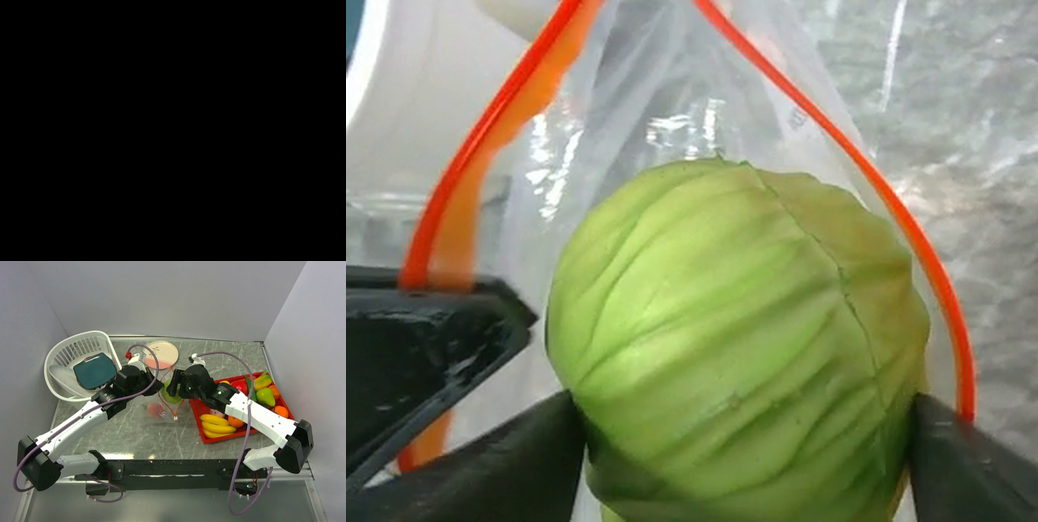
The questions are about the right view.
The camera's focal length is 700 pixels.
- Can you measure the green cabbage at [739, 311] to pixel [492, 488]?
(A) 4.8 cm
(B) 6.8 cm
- A
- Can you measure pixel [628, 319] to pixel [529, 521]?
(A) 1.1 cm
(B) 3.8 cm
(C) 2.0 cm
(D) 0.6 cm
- B
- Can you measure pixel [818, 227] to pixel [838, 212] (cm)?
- 0.8 cm
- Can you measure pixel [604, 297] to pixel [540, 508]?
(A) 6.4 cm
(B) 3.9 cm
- B
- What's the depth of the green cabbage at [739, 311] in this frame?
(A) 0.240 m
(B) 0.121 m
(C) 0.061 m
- B
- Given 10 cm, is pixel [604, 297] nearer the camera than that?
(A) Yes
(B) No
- B
